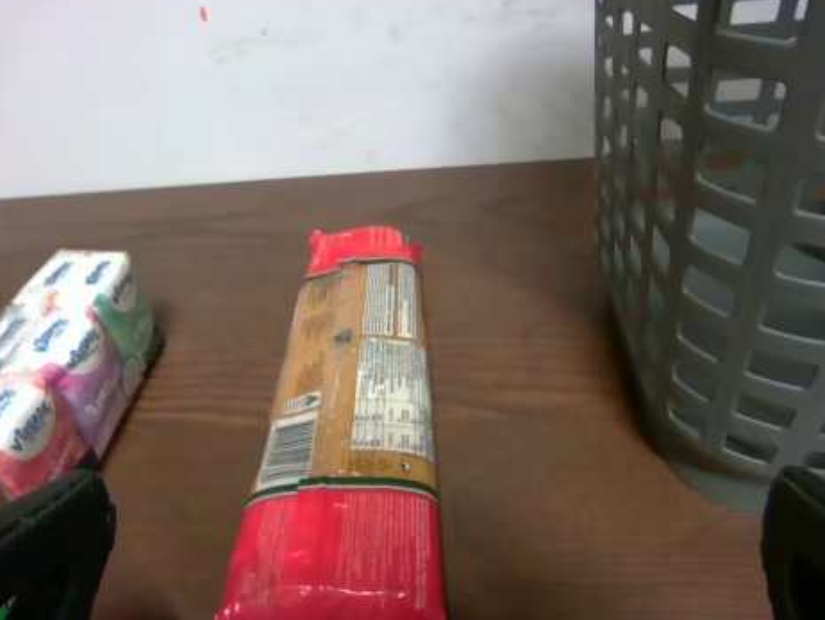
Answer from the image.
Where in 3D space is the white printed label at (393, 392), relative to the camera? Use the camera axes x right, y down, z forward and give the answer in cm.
0.3, 4.8, 30.5

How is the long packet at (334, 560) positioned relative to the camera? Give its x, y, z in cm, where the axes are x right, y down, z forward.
-2.2, 10.3, 23.1

